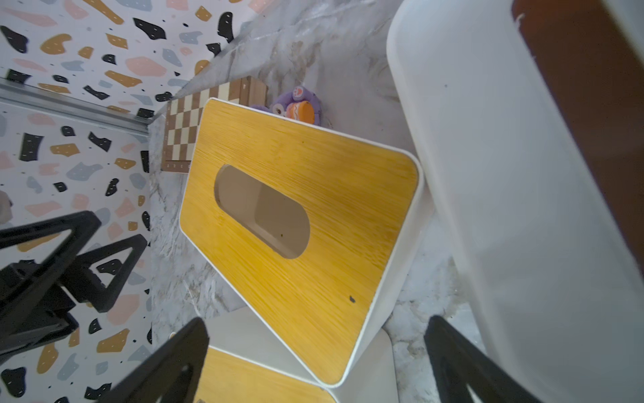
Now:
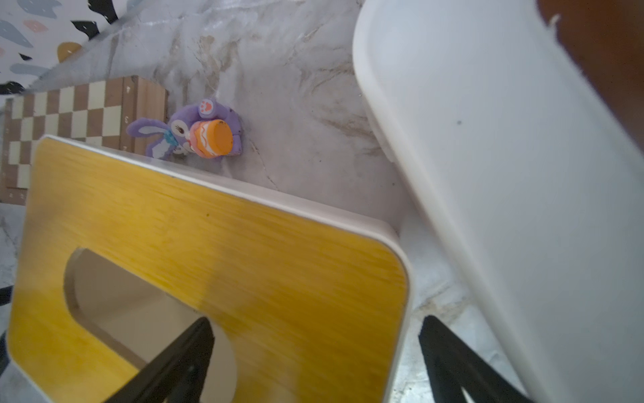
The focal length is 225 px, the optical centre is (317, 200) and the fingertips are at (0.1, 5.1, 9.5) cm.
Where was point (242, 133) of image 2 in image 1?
[320, 112]
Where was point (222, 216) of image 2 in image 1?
[311, 142]
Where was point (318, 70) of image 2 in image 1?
[383, 57]
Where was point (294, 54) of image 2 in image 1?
[365, 46]
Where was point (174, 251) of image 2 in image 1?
[280, 164]
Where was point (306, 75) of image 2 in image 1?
[374, 62]
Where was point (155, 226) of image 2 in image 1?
[271, 150]
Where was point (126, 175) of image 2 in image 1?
[256, 120]
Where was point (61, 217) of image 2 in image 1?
[215, 146]
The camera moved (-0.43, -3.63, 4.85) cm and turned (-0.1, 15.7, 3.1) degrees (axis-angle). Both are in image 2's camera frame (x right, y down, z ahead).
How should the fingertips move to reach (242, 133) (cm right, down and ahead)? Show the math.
Same point in image 1: (320, 112)
Lens distortion: small, but non-square pixels can throw off triangulation
Depth by eye ≈ 19.6 cm
Right of the camera ≈ -6.5 cm
Down from the camera ≈ -5.4 cm
From the fingertips = (right, down, depth) - fingertips = (-6.5, -5.4, 19.6) - (0.1, 5.1, 9.5) = (-6.6, -10.5, 10.1) cm
Between the fingers? no
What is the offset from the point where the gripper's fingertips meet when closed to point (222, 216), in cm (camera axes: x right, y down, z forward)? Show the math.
Same point in image 1: (311, 142)
Lens distortion: small, but non-square pixels can throw off triangulation
Depth by eye ≈ 8.4 cm
Right of the camera = (x - centre x) * depth / focal length = (222 - 317) * 8.4 / 225 = -3.5 cm
Down from the camera = (y - centre y) * depth / focal length = (216 - 200) * 8.4 / 225 = 0.6 cm
From the fingertips = (right, down, depth) - fingertips = (-3.5, 0.6, 8.4) - (0.1, 5.1, 9.5) = (-3.6, -4.5, -1.1) cm
Between the fingers? no
